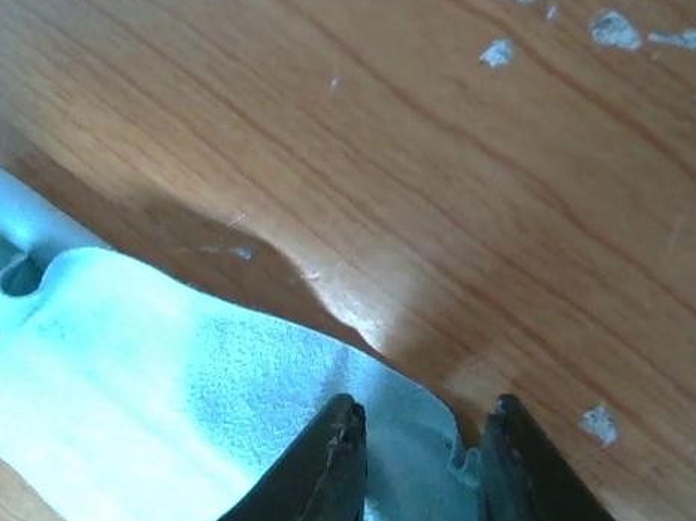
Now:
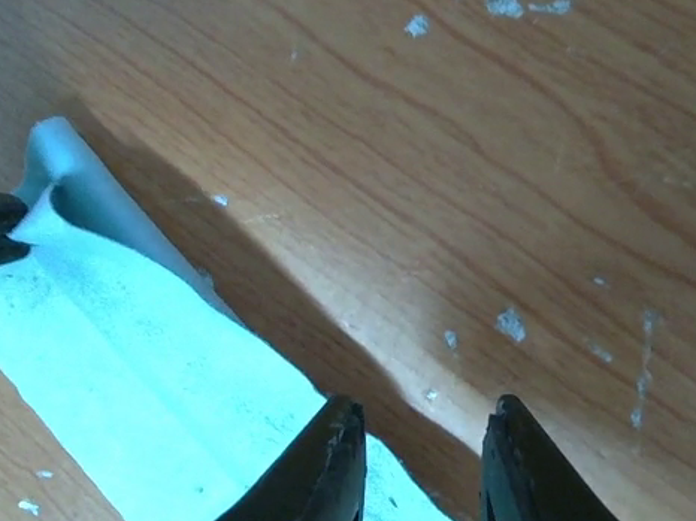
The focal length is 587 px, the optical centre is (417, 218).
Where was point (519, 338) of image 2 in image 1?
[608, 439]
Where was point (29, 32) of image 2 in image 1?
[2, 33]
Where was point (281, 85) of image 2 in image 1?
[318, 119]
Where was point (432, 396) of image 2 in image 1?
hidden
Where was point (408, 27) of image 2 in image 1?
[485, 55]
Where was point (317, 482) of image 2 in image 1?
on the gripper
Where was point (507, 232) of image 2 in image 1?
[601, 317]
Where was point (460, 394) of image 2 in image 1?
hidden
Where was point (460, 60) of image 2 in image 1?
[553, 101]
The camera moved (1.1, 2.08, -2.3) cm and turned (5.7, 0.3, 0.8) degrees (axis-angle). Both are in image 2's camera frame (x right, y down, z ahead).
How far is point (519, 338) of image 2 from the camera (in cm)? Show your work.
Match in image 1: (608, 439)
Lens distortion: small
Corrected for the turn = (608, 439) rotated by (-5.7, -0.3, -0.8) degrees = (617, 505)
Parallax in y = 505 - 338 = 167 px
Pixels from centre = 505 - 218 = 287 px
Depth = (focal length × move down - pixels from centre × move ahead) / parallax = (587 × 2.08 - 287 × (-2.3)) / 167 = (1220.96 - (-660.1)) / 167 = 1881.06 / 167 = 11.3 cm
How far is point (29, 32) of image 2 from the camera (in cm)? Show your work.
Match in image 1: (2, 33)
Lens distortion: small
Corrected for the turn = (2, 33) rotated by (-5.7, -0.3, -0.8) degrees = (6, 101)
Parallax in y = 101 - 32 = 69 px
Pixels from centre = 101 - 218 = -117 px
Depth = (focal length × move down - pixels from centre × move ahead) / parallax = (587 × 2.08 - (-117) × (-2.3)) / 69 = (1220.96 - 269.1) / 69 = 951.86 / 69 = 13.8 cm
